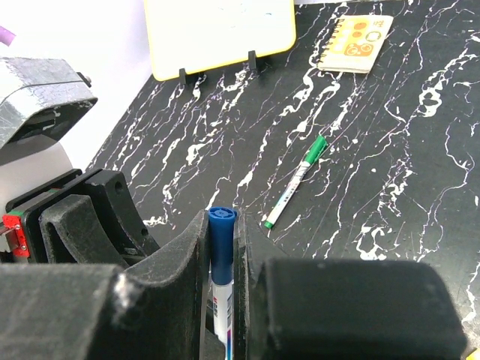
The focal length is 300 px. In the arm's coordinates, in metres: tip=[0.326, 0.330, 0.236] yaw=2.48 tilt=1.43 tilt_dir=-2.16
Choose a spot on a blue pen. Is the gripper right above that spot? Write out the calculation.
Blue pen: at (222, 217)
Spot straight below the gripper: (324, 288)
Error right in the picture ≈ 0.009 m (as if seen from straight overhead; perspective puts the point's pixel left of the landing spot)
Error up in the picture ≈ -0.010 m (as if seen from straight overhead; perspective puts the point's pixel above the landing spot)
Picture right, in the arm's axes = (cos(yaw), sin(yaw)) = (cos(2.48), sin(2.48)) = (-0.789, 0.614)
Picture up, in the arm's axes = (-sin(yaw), cos(yaw)) = (-0.614, -0.789)
Move = error right × picture right + error up × picture up = 0.009 × (-0.789, 0.614) + (-0.010) × (-0.614, -0.789) = (-0.001, 0.013) m
Goal = tip + move = (0.326, 0.330) + (-0.001, 0.013) = (0.325, 0.343) m
Length of the move = √((-0.001)² + 0.013²) = 0.013 m
Lined up (within 0.02 m)? 0.013 < 0.02, so yes
